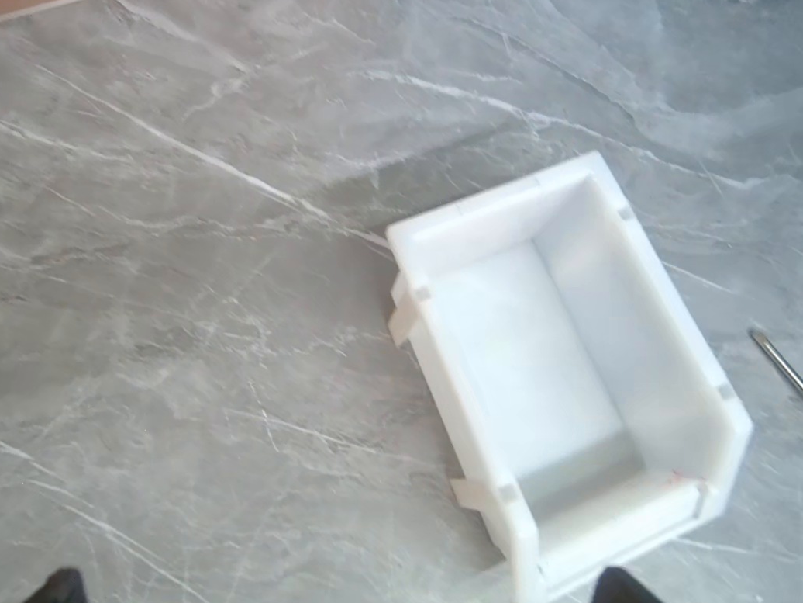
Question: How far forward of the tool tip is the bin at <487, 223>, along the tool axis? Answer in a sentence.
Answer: Along the tool axis, the bin at <487, 223> sits beyond the tool tip by 201 millimetres.

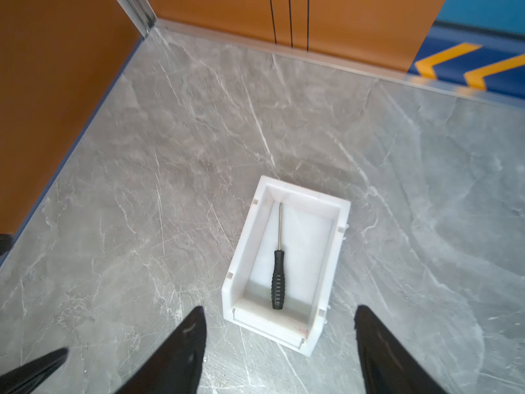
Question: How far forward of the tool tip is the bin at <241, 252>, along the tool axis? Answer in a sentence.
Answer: Along the tool axis, the bin at <241, 252> sits beyond the tool tip by 162 millimetres.

